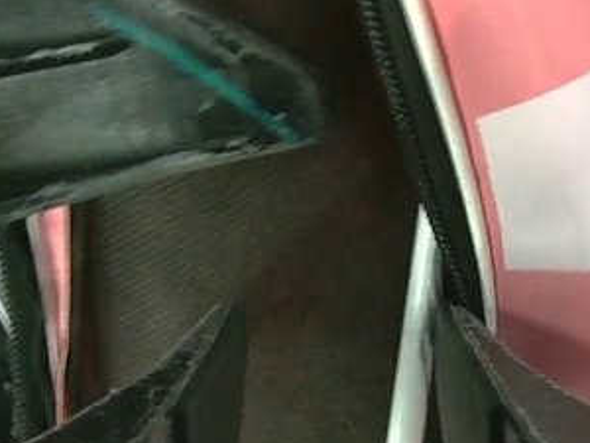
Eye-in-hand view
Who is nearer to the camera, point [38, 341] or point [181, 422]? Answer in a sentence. Point [181, 422] is in front.
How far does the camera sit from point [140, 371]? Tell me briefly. Estimated at 15.0 cm.
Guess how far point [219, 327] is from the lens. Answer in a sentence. That's 13.1 cm.
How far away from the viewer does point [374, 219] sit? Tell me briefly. 14.2 cm from the camera.
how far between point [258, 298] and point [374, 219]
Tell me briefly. 2.7 cm
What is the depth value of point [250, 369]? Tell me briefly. 15.0 cm.
